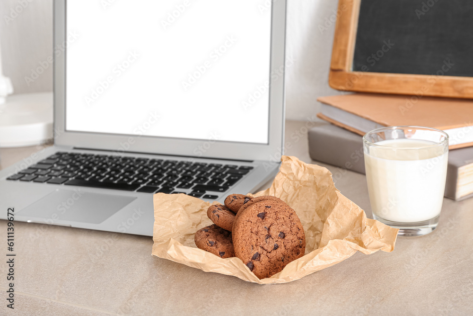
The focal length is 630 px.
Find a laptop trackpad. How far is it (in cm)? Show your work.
Pixel: (75, 206)
Opposite edges: (18, 212), (135, 198)
Size in the image = sqrt((135 - 18)^2 + (212 - 198)^2) = 118 px
Actual size ≈ 11.4 cm
Distance = focal length * actual size / size in the image = 630 * 11.4 / 118 = 60.9 cm
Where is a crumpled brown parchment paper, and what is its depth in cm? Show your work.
Pixel: (313, 212)
Opposite edges: (154, 231), (396, 230)
Size in the image = sqrt((396 - 154)^2 + (231 - 230)^2) = 242 px
Actual size ≈ 20.1 cm
Distance = focal length * actual size / size in the image = 630 * 20.1 / 242 = 52.3 cm
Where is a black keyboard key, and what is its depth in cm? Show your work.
Pixel: (102, 185)
Opposite edges: (65, 183), (138, 187)
Size in the image = sqrt((138 - 65)^2 + (187 - 183)^2) = 73 px
Actual size ≈ 7.6 cm
Distance = focal length * actual size / size in the image = 630 * 7.6 / 73 = 65.6 cm
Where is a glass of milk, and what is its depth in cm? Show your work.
Pixel: (407, 176)
Opposite edges: (403, 126), (411, 235)
Size in the image = sqrt((411 - 403)^2 + (235 - 126)^2) = 109 px
Actual size ≈ 9.4 cm
Distance = focal length * actual size / size in the image = 630 * 9.4 / 109 = 54.3 cm
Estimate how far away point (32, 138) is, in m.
0.858
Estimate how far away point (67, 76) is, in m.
0.793
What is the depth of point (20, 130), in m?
0.848
